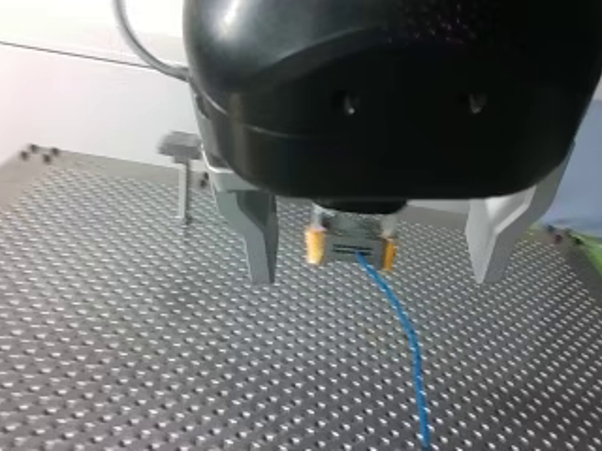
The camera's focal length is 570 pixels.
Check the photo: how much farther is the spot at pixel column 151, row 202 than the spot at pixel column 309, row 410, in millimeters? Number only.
288
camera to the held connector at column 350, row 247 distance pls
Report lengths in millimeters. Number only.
408
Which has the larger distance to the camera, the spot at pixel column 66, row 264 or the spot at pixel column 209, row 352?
spot at pixel column 66, row 264
